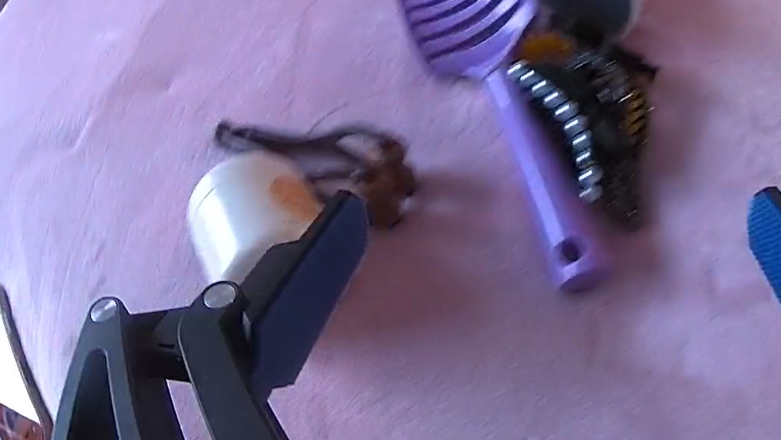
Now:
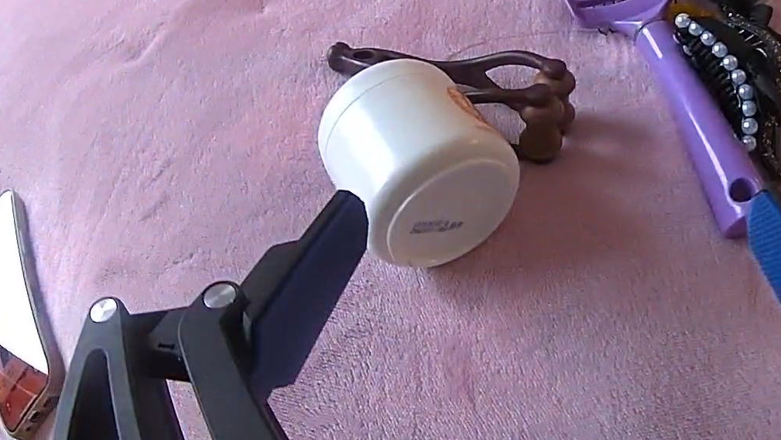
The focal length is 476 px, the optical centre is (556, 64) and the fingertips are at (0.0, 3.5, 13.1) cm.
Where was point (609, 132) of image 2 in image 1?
[454, 189]
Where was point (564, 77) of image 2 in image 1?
[393, 147]
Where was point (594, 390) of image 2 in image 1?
[428, 439]
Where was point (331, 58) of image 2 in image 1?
[217, 136]
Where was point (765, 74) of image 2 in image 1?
[608, 117]
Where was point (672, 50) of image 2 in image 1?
[517, 97]
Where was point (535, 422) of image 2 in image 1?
out of view
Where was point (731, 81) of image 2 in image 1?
[566, 132]
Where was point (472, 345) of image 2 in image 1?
[326, 398]
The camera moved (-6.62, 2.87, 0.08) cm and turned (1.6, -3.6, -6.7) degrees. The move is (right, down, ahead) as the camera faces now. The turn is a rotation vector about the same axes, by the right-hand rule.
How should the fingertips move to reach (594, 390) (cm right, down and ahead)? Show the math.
Match in image 1: (428, 439)
Lens distortion: too large to triangulate
Estimated depth ≈ 12.6 cm
Right of the camera ≈ 1.2 cm
Down from the camera ≈ 10.5 cm
From the fingertips = (right, down, depth) - fingertips = (1.2, 10.5, 12.6) - (0.0, 3.5, 13.1) = (1.2, 7.0, -0.5) cm
If I closed now, would that point be between the fingertips? no
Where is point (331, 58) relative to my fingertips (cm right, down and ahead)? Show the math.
Match in image 1: (217, 136)
Lens distortion: too large to triangulate
Estimated depth ≈ 22.4 cm
Right of the camera ≈ -11.5 cm
Down from the camera ≈ -0.3 cm
From the fingertips = (right, down, depth) - fingertips = (-11.5, -0.3, 22.4) - (0.0, 3.5, 13.1) = (-11.5, -3.8, 9.3) cm
If I closed now, would that point be between the fingertips? no
